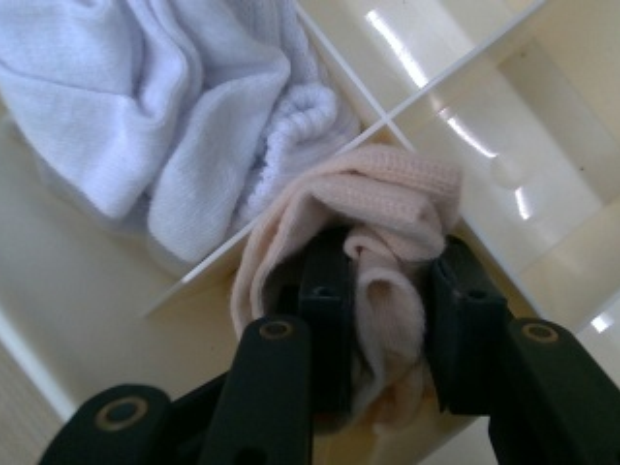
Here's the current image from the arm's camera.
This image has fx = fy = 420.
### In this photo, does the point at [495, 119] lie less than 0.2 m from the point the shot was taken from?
yep

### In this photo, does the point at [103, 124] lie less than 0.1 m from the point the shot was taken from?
yep

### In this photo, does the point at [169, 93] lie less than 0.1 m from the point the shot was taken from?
yep

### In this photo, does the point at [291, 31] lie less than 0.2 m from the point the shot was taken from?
yep

